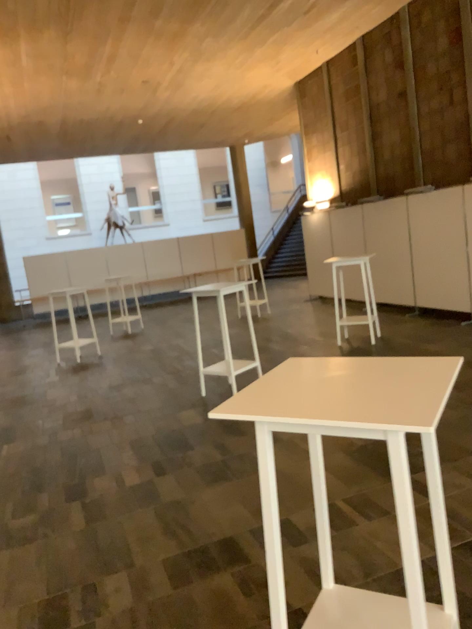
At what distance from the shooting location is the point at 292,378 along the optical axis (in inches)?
65.4

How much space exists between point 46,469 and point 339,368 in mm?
3357

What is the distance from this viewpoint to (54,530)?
328 centimetres

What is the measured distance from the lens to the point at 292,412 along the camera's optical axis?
4.49 ft

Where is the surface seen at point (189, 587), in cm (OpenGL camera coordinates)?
(-22, -136, -257)

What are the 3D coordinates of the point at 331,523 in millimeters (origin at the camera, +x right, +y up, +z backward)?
(526, -1170, -2869)

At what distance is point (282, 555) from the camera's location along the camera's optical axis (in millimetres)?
2549

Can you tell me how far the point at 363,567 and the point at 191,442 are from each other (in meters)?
2.09

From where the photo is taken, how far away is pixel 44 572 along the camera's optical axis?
9.34ft

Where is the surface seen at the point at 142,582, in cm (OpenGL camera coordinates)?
(-46, -138, -266)

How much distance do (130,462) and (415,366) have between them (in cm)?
307

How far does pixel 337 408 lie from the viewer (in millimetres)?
1384

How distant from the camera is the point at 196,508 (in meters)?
3.28

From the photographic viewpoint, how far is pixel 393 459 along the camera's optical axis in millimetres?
1330

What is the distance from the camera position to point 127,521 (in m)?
3.26

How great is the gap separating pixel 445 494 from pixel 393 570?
631 millimetres
